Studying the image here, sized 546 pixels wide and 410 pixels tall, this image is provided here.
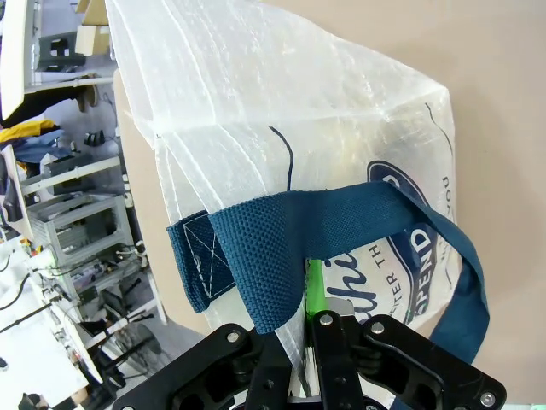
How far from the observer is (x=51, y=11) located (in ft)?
7.447

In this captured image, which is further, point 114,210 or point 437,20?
point 114,210

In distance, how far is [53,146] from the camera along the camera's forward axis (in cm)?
254.6

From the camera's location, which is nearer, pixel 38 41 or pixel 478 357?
pixel 478 357

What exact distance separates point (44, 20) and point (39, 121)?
1.356 meters

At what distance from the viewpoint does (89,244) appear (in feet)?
6.995

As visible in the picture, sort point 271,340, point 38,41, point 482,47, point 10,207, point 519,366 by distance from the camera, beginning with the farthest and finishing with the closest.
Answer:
point 38,41 → point 10,207 → point 519,366 → point 482,47 → point 271,340

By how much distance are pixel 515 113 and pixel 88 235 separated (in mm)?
2781

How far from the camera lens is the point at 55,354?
6.077 ft

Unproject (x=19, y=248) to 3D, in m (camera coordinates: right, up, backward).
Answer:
(-2.272, -0.330, -2.074)

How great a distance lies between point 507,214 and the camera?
0.910 ft

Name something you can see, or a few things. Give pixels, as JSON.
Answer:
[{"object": "navy handle", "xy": [341, 222]}]

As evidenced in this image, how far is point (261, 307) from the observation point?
9.5 cm

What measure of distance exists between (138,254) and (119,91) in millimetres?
2018

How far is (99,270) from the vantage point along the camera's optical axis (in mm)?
2167

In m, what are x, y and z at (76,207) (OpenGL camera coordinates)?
(-1.590, 0.032, -2.140)

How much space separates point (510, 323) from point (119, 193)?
2.645 meters

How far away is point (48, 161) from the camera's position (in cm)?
255.4
